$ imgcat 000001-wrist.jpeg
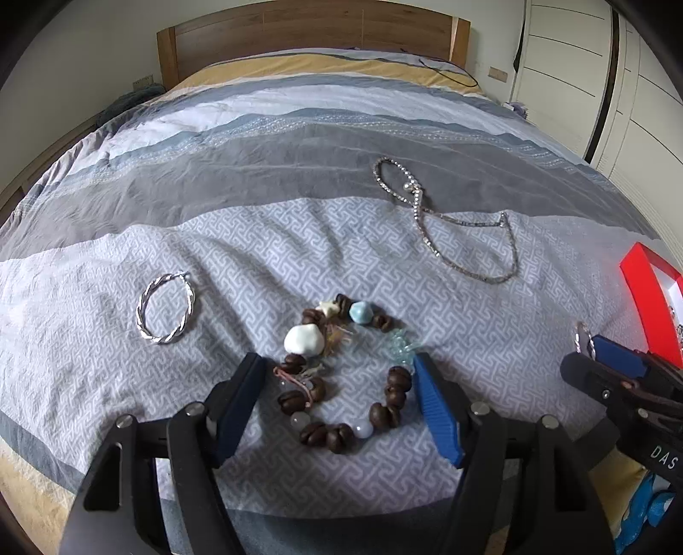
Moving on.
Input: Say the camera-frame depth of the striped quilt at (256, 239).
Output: 14 cm
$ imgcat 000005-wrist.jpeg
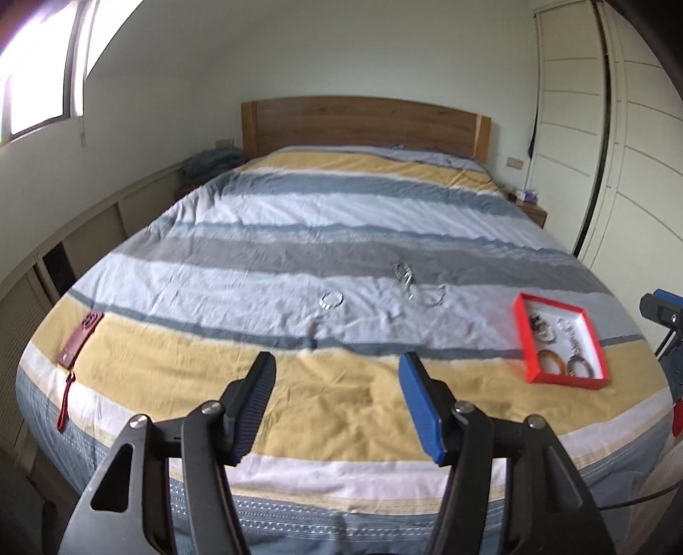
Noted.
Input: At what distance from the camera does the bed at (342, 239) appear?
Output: 68 cm
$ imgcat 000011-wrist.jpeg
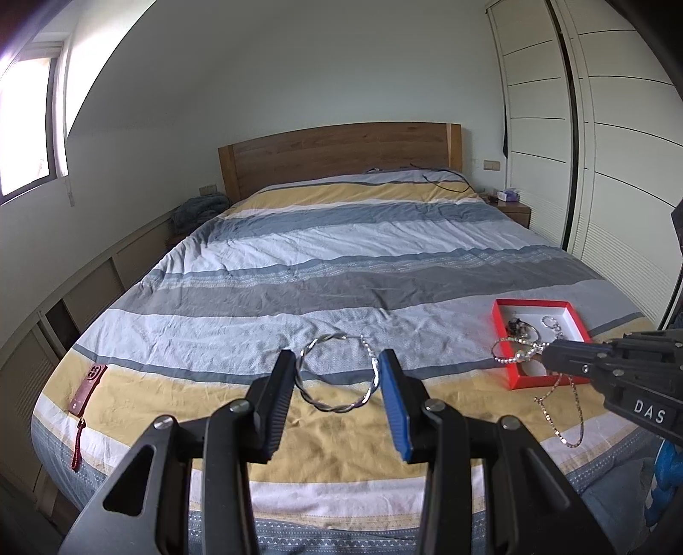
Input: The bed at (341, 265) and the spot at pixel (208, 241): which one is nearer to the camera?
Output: the bed at (341, 265)
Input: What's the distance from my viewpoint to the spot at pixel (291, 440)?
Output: 31 cm
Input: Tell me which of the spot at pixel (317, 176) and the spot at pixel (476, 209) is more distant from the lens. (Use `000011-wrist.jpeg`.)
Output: the spot at pixel (317, 176)
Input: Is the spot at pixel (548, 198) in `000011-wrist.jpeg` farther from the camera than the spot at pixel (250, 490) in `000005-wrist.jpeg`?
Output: yes
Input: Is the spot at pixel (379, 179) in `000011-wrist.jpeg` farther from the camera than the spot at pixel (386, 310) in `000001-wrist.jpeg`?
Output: yes
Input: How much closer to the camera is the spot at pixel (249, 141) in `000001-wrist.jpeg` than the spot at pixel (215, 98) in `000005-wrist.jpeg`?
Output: 124 cm
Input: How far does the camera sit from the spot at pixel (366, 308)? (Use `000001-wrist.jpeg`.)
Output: 12 cm
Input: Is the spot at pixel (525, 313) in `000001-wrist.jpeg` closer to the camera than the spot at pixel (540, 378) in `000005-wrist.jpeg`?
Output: yes
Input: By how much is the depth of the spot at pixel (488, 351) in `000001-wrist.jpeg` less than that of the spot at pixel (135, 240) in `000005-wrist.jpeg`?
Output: 53 cm
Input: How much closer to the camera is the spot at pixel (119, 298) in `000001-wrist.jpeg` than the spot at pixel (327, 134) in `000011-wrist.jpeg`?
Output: 153 cm
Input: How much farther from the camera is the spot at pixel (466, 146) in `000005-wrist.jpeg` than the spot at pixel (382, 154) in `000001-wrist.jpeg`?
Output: 136 cm
